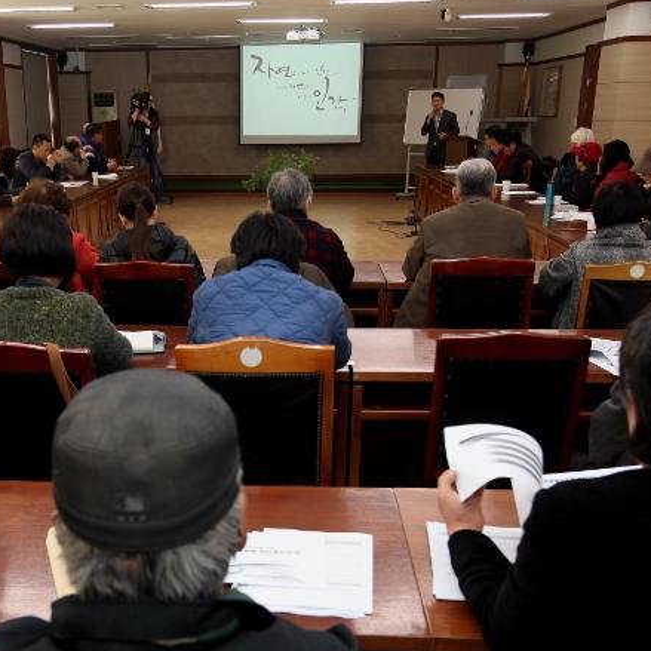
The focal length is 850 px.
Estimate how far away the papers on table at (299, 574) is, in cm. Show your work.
Opposite edges: (228, 569), (373, 576)
True span ≈ 24.1 cm
Span in the image = √((373 − 228)² + (576 − 569)²) = 145 px
Depth = focal length × true span / span in the image = 850 × 24.1 / 145 = 141.3 cm
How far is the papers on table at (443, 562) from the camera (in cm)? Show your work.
Opposite edges: (426, 535), (522, 535)
True span ≈ 16.6 cm
Span in the image = 522 − 426 = 96 px
Depth = focal length × true span / span in the image = 850 × 16.6 / 96 = 147.0 cm
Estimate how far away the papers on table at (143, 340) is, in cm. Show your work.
Opposite edges: (122, 336), (165, 334)
True span ≈ 14.1 cm
Span in the image = √((165 − 122)² + (336 − 334)²) = 43 px
Depth = focal length × true span / span in the image = 850 × 14.1 / 43 = 278.7 cm
